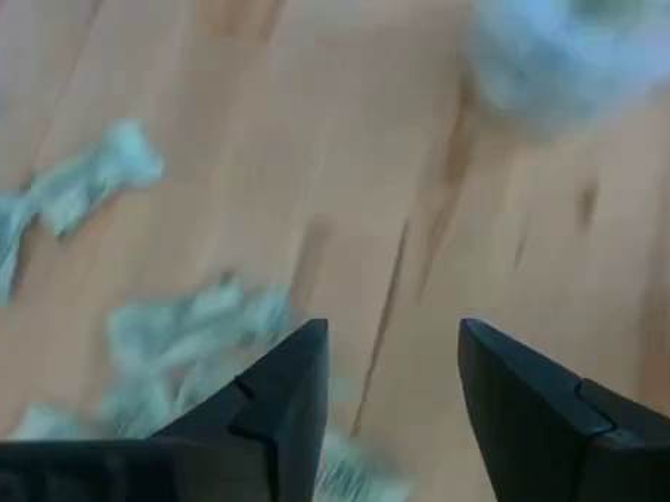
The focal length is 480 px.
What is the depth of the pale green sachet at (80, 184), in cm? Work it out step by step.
True size ≈ 5.6 cm
Edge pixels: (38, 209), (150, 145)
Size in pixels = √((150 - 38)² + (209 - 145)²) = 129 px
Distance = focal length · true size / size in pixels = 480 · 5.6 / 129 = 20.8 cm
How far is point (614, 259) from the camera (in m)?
0.23
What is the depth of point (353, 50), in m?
0.24
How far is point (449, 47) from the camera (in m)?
0.24
